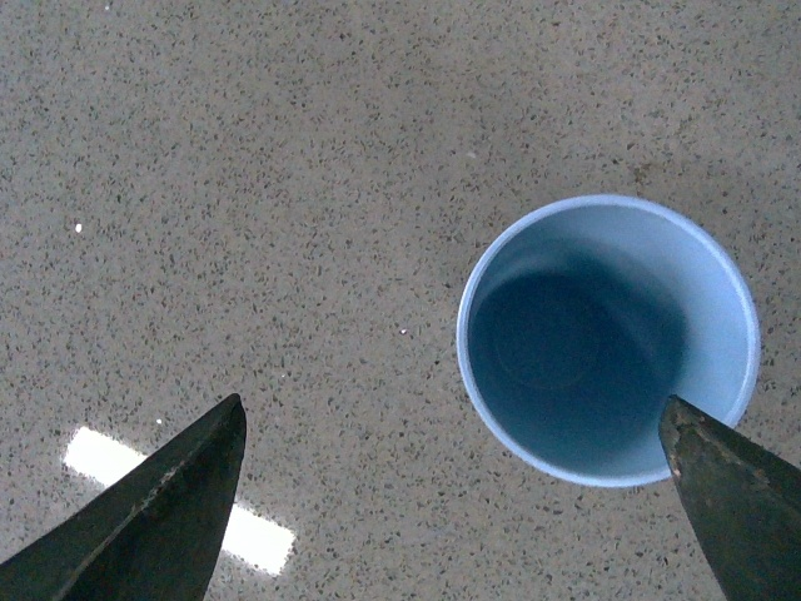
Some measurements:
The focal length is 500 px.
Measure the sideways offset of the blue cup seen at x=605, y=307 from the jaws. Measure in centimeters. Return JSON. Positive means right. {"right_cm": 8.4}
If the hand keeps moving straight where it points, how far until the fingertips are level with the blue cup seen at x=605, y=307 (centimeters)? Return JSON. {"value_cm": 11.7}
